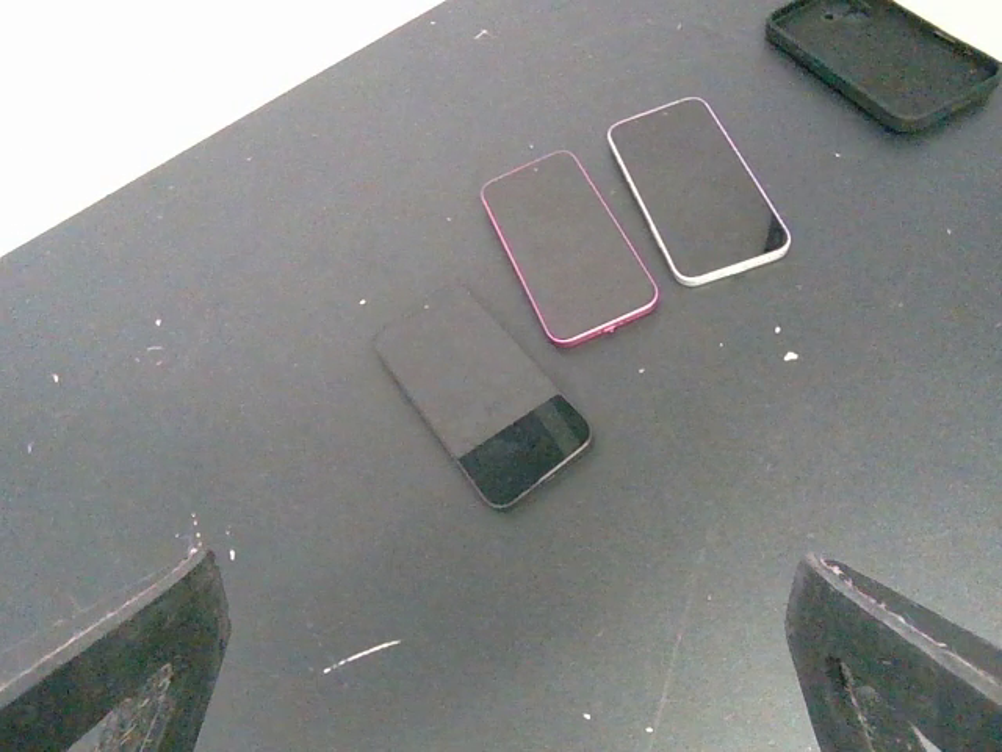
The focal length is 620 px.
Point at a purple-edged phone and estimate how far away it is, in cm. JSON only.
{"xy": [586, 281], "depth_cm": 37.8}
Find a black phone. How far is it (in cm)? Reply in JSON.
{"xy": [498, 415], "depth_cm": 35.1}
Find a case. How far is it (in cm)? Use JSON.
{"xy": [902, 69], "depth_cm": 40.7}
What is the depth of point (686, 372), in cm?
34.2
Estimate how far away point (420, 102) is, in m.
0.507
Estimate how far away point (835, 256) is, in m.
0.356
